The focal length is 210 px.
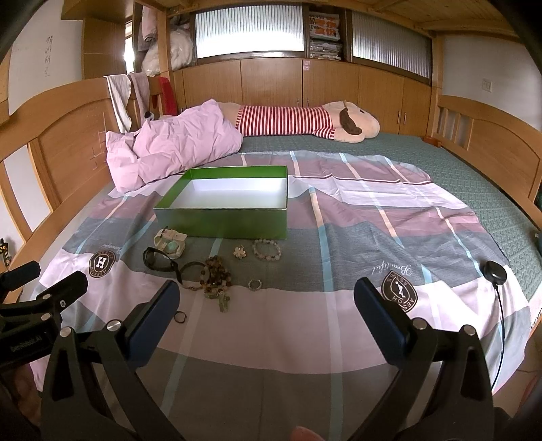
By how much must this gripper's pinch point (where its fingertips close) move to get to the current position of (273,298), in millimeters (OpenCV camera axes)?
(7, 80, 172)

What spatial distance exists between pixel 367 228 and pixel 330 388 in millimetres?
310

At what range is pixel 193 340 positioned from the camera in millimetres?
243

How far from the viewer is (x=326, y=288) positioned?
1.012ft

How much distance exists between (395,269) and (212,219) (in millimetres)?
353

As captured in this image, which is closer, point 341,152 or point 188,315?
point 188,315

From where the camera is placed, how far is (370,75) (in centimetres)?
101.3

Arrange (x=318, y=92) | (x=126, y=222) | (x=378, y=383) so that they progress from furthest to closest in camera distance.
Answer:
(x=318, y=92) → (x=126, y=222) → (x=378, y=383)

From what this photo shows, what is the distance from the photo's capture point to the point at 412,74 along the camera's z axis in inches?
38.68

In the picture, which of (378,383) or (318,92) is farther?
(318,92)

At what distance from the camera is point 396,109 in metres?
1.13

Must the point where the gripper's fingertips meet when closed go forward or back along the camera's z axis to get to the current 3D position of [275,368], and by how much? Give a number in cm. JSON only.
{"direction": "forward", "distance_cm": 8.3}

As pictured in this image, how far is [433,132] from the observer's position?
1.14m

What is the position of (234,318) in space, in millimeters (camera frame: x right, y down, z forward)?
(-48, 139, 275)

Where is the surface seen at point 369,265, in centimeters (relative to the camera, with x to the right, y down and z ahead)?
(18.1, 8.0, 33.7)

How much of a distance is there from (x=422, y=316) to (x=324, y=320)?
169mm

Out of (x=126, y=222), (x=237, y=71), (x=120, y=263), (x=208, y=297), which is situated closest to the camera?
(x=208, y=297)

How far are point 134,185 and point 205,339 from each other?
23.00 inches

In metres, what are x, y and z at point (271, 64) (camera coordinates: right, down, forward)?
(0.021, -0.952, 1.017)

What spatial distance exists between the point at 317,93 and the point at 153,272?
1.31 metres

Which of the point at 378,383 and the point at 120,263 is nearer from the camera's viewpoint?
the point at 378,383

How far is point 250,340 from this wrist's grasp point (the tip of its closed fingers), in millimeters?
172

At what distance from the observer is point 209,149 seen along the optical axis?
2.368 feet

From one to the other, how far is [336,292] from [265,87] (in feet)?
4.08

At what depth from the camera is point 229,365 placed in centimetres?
21.6

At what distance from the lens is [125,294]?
291 millimetres

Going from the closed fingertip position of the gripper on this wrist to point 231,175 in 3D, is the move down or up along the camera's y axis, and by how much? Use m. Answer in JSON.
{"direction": "up", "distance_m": 0.158}
